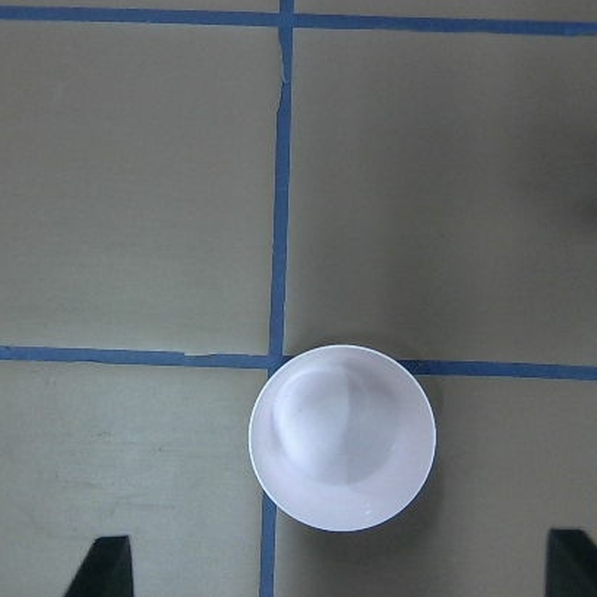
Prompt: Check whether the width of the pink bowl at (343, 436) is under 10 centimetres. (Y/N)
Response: N.

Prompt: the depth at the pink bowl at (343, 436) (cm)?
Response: I'd say 47.5 centimetres.

